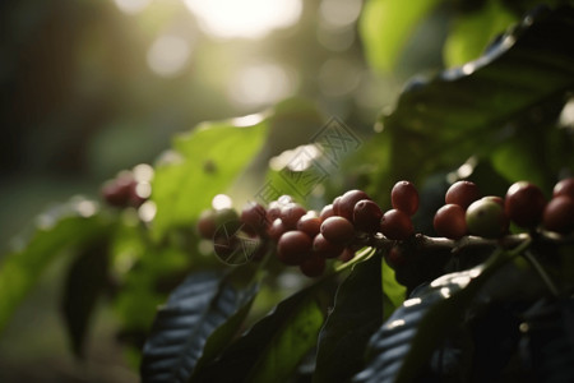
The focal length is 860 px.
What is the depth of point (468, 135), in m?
0.387
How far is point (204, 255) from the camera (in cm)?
41.9
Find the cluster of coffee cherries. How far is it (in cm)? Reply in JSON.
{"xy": [315, 227], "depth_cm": 29.9}
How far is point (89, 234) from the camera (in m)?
0.451
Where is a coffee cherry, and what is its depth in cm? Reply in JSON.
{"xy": [524, 204], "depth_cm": 26.1}
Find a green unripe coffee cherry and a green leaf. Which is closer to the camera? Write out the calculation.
Green unripe coffee cherry: at (486, 218), depth ≈ 26.3 cm
Green leaf: at (203, 169), depth ≈ 40.9 cm
Comparison: 26.3 < 40.9
Closer: green unripe coffee cherry
